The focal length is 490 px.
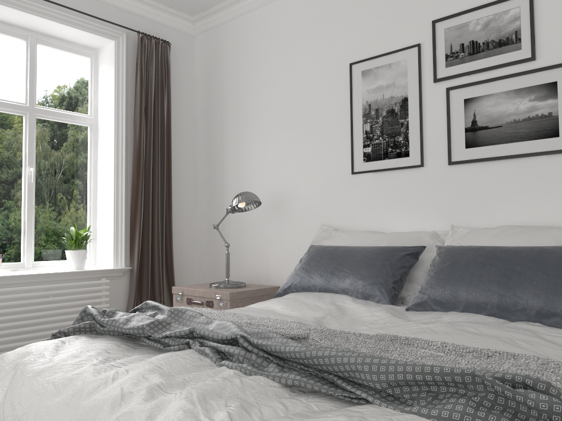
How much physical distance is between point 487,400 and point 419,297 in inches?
54.7

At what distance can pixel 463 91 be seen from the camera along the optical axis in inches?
117

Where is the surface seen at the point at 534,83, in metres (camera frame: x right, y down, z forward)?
(1.41, -0.71, 2.71)

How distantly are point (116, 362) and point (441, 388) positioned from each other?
107 centimetres

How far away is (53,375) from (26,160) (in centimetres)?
279

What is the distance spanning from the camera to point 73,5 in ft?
12.7

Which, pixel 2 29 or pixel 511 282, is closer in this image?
pixel 511 282

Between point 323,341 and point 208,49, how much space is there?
145 inches

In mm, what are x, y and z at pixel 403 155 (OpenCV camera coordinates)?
(813, -362, 3227)

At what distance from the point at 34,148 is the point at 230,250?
1805 mm

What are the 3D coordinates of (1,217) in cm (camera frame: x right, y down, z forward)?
(-214, 6, 373)

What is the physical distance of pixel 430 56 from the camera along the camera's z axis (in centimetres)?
313

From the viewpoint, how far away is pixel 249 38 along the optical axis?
425 centimetres

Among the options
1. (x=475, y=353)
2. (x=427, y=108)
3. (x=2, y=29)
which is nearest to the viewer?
(x=475, y=353)

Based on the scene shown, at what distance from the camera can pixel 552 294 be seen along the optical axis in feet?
6.62

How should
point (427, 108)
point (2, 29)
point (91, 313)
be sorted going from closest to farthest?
point (91, 313) < point (427, 108) < point (2, 29)

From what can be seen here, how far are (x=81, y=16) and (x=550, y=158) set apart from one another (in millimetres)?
3544

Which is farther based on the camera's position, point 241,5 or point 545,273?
point 241,5

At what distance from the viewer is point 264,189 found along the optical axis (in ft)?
13.4

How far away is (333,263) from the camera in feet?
9.36

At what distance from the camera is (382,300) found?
2.52 meters

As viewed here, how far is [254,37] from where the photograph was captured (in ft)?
13.8

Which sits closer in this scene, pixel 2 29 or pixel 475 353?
pixel 475 353
